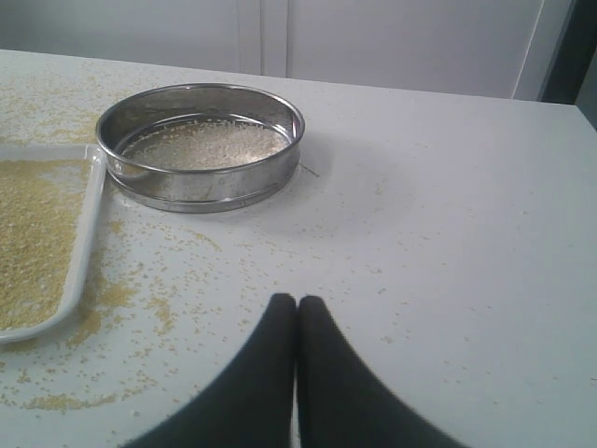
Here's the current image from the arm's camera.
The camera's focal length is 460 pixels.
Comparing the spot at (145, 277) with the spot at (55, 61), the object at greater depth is the spot at (55, 61).
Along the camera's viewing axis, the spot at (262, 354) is 85 millimeters out.
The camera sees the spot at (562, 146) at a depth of 574 millimeters.
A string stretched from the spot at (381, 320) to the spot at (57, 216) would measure 298 millimeters.
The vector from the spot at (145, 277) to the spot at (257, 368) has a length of 313 millimeters.
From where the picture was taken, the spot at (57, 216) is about 416 millimeters away.
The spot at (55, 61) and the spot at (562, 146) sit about 753 millimeters from each other.
